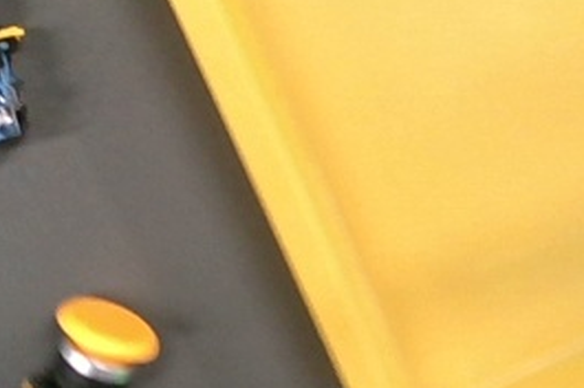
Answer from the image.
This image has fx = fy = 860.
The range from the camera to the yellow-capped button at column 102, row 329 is 320 mm.
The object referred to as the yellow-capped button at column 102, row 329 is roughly 42 mm long.
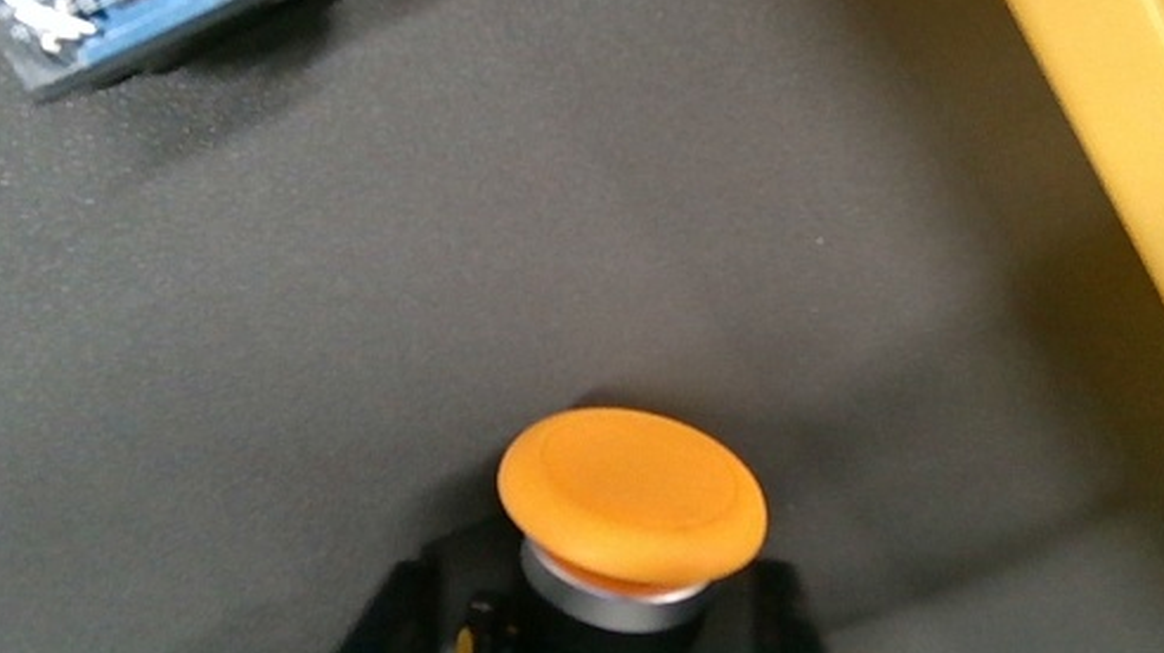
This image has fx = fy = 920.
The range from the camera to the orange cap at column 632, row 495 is 126 mm.
